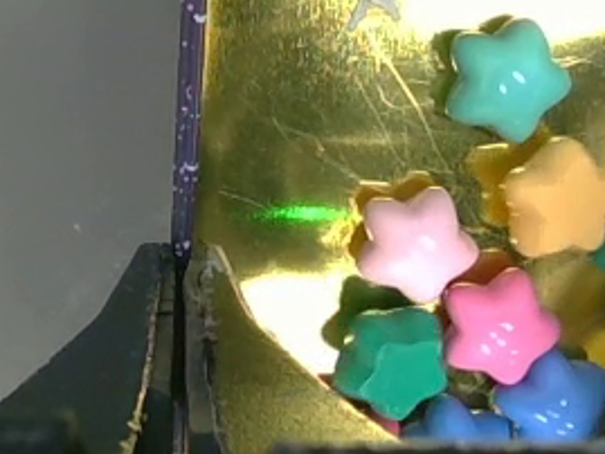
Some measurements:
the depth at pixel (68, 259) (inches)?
8.9

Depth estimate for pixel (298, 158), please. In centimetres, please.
18.6

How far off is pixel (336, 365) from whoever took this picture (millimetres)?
201

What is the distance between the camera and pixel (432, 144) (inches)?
7.4

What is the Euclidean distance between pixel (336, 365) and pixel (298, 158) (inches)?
1.9

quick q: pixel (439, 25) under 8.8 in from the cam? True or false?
True

